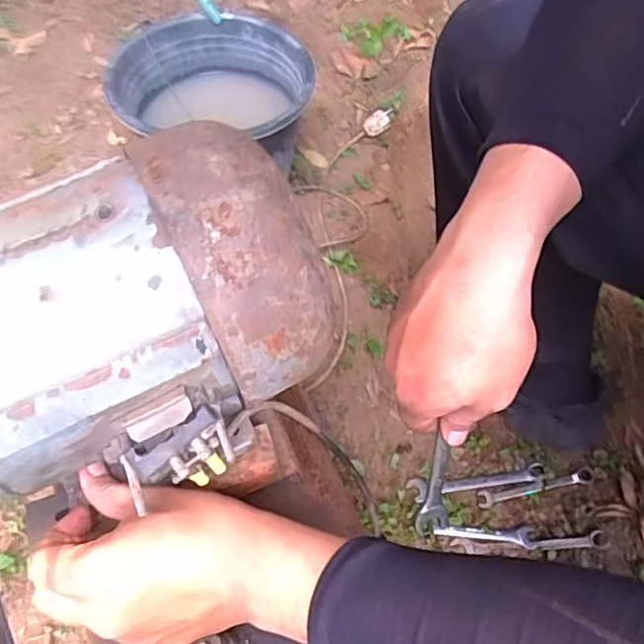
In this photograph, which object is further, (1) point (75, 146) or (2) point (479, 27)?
(1) point (75, 146)

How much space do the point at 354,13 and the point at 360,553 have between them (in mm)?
1147

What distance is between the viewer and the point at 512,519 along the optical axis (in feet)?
2.311

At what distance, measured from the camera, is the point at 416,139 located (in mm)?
1033

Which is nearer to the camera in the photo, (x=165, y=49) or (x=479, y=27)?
(x=479, y=27)

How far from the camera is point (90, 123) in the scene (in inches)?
40.39

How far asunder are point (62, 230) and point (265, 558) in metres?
0.196

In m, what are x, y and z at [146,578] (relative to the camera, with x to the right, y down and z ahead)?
(-0.091, 0.134, 0.305)

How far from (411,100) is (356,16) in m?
0.261

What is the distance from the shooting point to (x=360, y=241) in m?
0.911

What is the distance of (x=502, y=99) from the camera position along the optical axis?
35.3 cm

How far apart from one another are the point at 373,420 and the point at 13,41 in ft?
3.244

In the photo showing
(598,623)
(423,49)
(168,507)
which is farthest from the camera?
(423,49)

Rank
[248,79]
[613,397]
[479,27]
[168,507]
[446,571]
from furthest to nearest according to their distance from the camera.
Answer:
[248,79] > [613,397] > [479,27] > [168,507] > [446,571]

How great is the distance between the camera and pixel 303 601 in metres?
0.291

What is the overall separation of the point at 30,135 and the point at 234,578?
0.945 m

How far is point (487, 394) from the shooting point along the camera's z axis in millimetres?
327

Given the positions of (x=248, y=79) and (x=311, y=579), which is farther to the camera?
(x=248, y=79)

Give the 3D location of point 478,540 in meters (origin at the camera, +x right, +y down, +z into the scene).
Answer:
(0.184, 0.257, 0.688)

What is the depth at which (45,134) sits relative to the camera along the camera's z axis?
3.309 feet

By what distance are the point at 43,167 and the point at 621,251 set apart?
2.940ft

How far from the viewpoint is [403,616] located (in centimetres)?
25.9

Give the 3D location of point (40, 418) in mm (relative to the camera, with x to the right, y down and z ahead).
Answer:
(-134, 46, 278)
